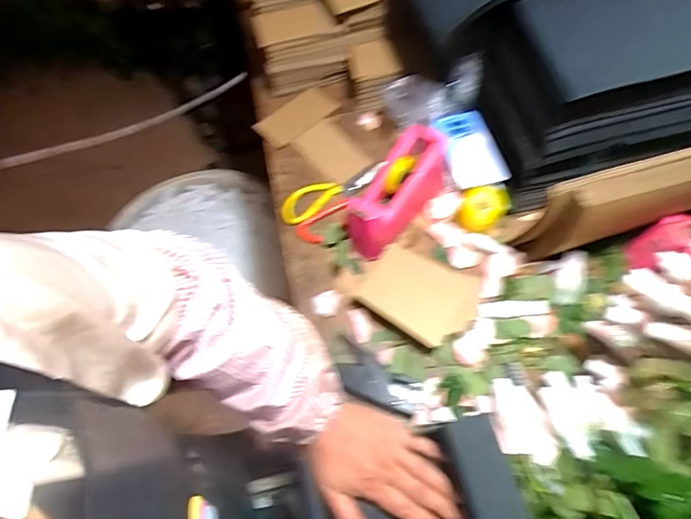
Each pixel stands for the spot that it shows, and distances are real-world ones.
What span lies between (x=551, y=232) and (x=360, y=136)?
381 mm

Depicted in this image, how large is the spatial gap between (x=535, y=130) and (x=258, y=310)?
0.415 metres

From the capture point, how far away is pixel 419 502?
491mm

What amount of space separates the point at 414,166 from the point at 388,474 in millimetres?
431

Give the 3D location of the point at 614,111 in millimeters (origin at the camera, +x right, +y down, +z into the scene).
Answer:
(336, -185, 590)

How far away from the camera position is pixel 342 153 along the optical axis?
84.7cm

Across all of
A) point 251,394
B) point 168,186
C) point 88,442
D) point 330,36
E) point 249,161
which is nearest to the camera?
point 88,442

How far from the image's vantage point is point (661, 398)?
1.708ft

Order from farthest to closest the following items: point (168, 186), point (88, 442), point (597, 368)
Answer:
1. point (168, 186)
2. point (597, 368)
3. point (88, 442)

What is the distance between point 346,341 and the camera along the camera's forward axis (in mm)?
701

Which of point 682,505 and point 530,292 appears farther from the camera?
point 530,292

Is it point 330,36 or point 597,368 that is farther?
point 330,36

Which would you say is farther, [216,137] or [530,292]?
[216,137]

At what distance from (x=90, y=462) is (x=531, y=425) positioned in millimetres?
480

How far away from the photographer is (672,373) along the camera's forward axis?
50.8cm

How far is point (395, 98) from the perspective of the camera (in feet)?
2.541

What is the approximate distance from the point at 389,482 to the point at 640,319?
340mm

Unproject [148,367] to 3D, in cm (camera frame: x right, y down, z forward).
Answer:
(-16.6, 9.1, 39.7)

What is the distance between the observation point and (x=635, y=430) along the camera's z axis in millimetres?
557

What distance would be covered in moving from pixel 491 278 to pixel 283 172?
0.394 meters

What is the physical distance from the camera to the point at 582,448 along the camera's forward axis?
0.555m

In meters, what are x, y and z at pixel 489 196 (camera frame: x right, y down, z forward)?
(0.225, -0.098, 0.738)

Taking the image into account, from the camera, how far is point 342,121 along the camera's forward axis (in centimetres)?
86.5
